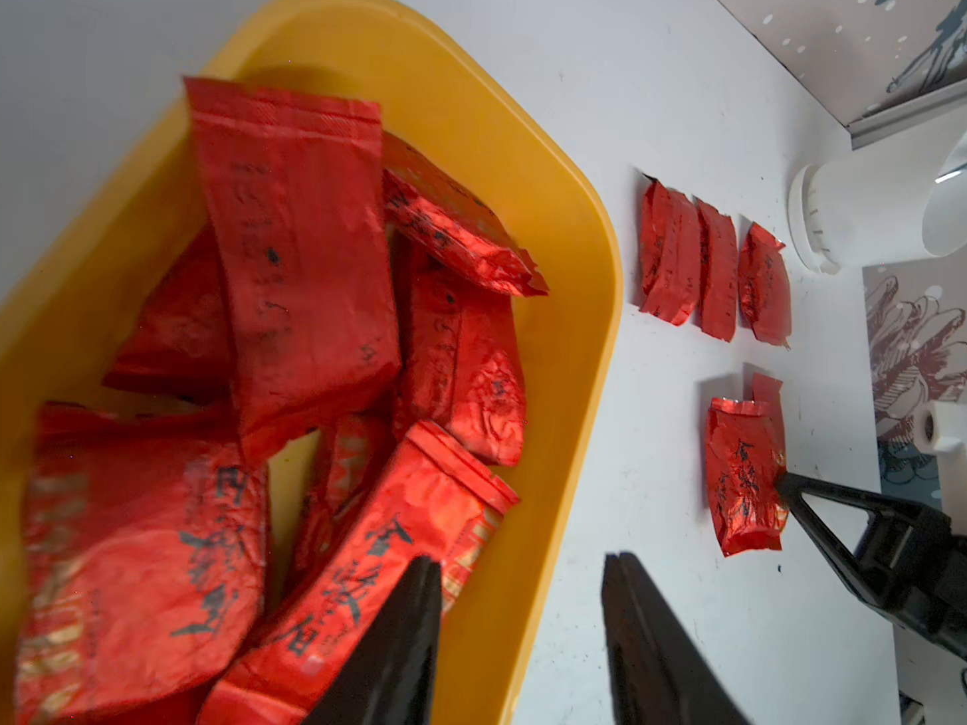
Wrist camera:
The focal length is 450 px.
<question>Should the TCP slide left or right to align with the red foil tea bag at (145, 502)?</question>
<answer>Left.</answer>
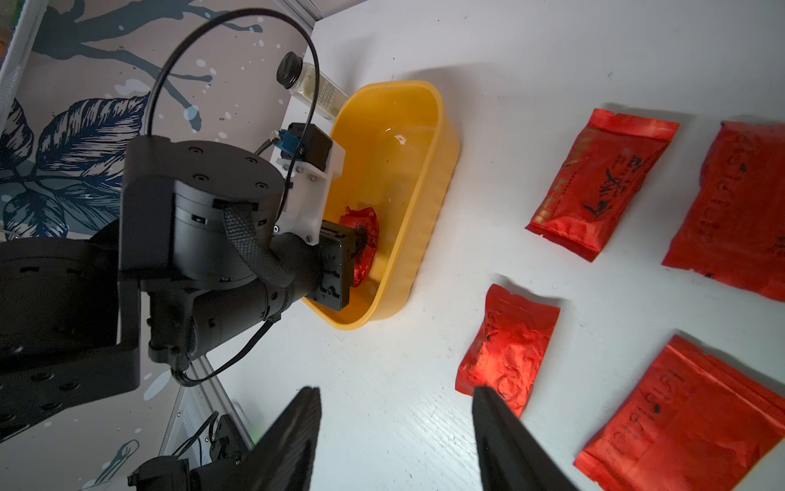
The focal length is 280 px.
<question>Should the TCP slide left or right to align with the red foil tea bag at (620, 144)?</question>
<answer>Right.</answer>
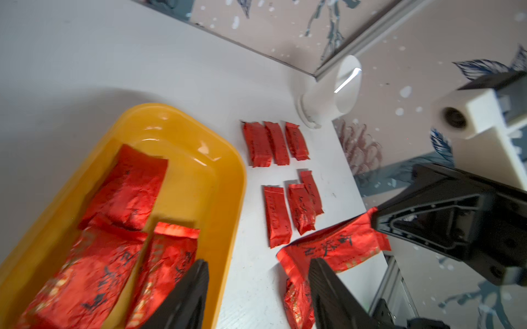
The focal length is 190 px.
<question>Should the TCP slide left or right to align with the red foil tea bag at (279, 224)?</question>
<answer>Right.</answer>
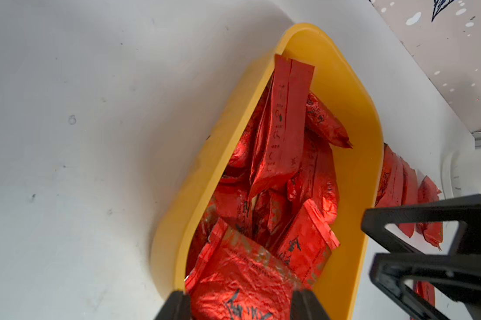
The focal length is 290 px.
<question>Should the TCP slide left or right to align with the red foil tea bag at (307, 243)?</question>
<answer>Right.</answer>
